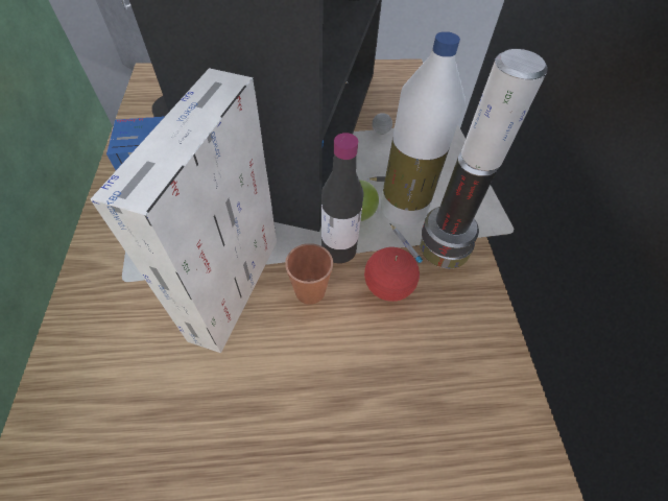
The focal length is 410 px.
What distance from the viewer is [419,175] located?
62.5 cm

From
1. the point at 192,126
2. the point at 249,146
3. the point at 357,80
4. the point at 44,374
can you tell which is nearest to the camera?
the point at 192,126

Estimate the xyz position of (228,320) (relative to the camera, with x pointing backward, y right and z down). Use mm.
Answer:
(-571, -149, 99)

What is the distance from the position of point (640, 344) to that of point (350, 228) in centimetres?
46.8

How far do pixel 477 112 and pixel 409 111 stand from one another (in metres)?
0.103

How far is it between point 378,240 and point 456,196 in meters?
0.179

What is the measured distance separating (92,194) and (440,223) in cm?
62.3

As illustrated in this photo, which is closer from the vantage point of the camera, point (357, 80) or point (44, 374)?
point (44, 374)

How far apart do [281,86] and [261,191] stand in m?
0.141

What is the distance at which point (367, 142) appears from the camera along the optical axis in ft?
2.787

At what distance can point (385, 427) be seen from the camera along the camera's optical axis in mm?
530

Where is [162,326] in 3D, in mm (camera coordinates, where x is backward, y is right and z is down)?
(-602, -255, 112)

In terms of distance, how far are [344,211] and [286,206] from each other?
146 millimetres

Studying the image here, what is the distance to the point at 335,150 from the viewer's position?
1.657 feet

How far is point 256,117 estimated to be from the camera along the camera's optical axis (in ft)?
1.574

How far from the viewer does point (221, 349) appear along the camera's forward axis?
0.577m

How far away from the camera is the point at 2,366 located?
69.7 cm

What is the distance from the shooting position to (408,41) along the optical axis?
2397 millimetres

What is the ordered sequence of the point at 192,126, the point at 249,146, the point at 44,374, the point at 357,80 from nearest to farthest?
the point at 192,126 < the point at 249,146 < the point at 44,374 < the point at 357,80

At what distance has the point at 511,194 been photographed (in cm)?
95.9

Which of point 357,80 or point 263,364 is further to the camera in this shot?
point 357,80

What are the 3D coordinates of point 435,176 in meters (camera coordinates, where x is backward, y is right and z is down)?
(-0.639, 0.160, -0.116)

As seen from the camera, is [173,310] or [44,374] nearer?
[173,310]
